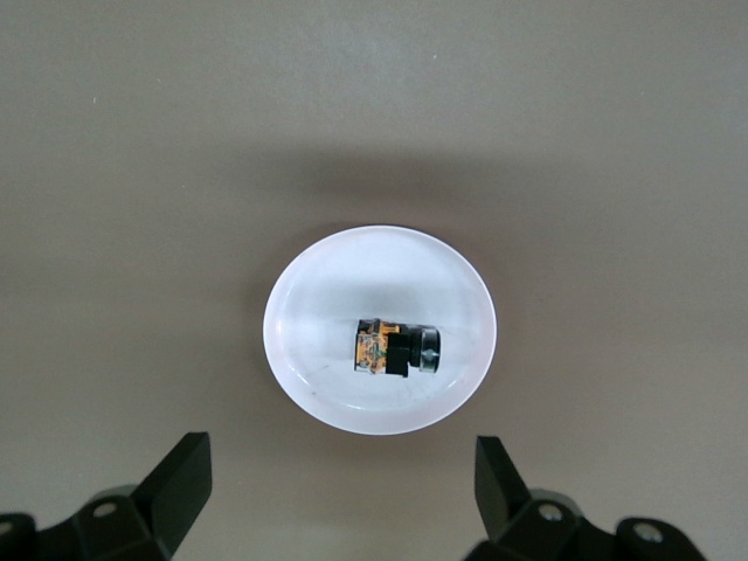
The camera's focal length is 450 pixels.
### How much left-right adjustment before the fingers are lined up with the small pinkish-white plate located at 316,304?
36 millimetres left

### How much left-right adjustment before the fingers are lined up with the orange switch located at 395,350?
27 millimetres right

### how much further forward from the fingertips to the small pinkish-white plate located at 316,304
208 millimetres

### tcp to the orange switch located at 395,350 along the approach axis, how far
185 millimetres

